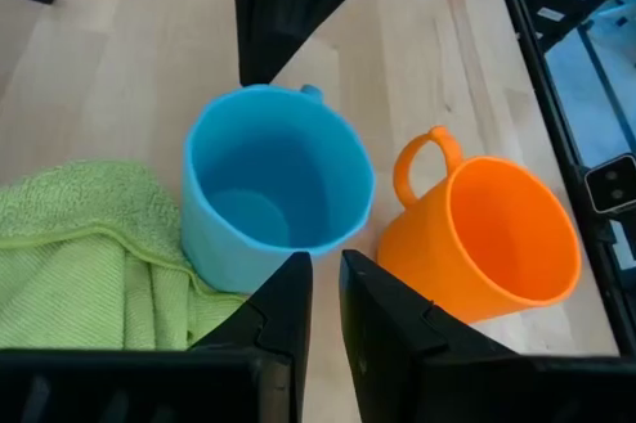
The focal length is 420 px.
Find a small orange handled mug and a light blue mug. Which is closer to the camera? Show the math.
Small orange handled mug: at (479, 244), depth: about 27.9 cm
Light blue mug: at (278, 174), depth: about 25.3 cm
Compare the depths: 25.3 < 27.9
Answer: light blue mug
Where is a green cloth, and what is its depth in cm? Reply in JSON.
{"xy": [39, 262], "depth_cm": 20.9}
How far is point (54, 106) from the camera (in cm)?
26.9
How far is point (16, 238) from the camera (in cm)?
21.3
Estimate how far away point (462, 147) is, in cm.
37.5
